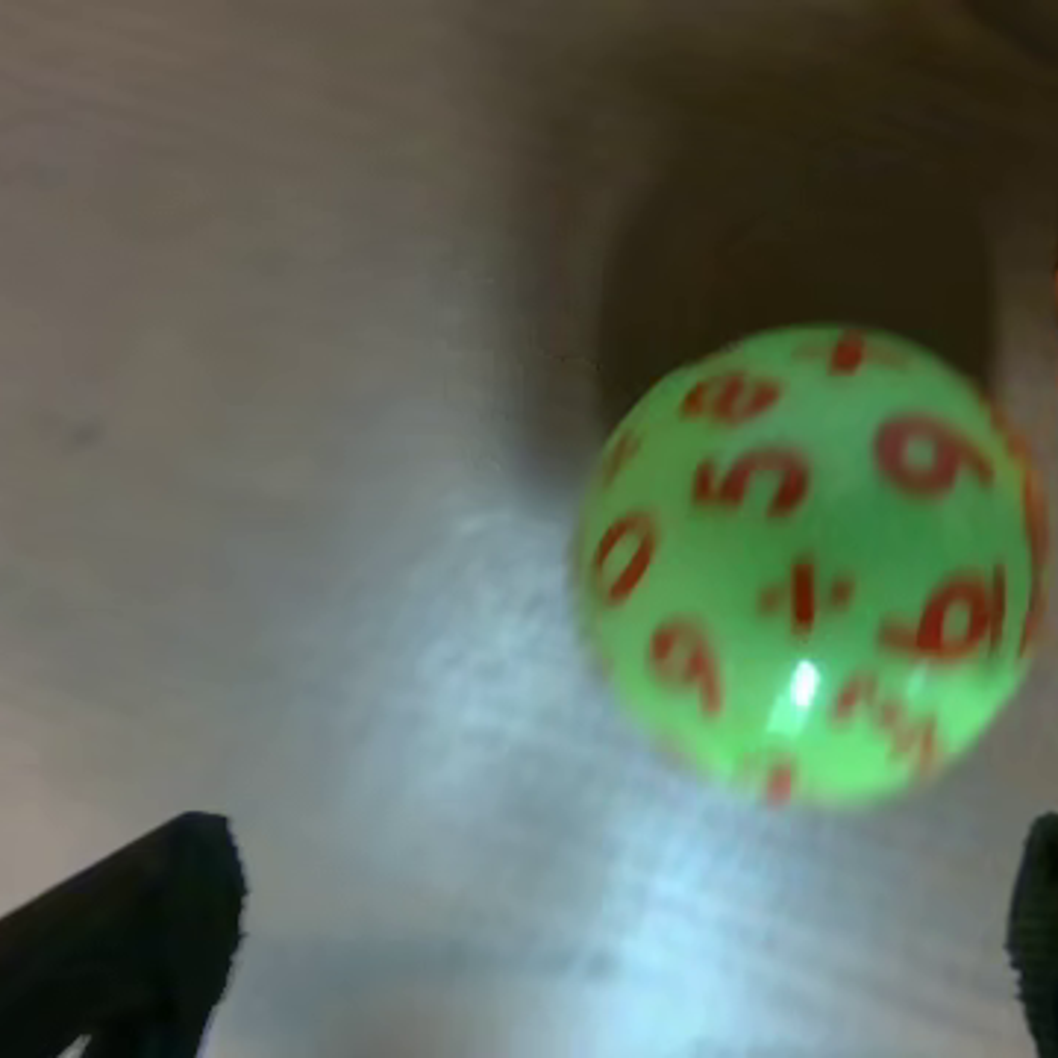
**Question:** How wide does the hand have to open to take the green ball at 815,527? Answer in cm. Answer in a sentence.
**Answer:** The width across the green ball at 815,527 works out to 5.7 cm.

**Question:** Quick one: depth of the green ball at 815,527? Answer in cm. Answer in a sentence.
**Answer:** In camera coordinates, the green ball at 815,527 has a depth of 10.5 cm.

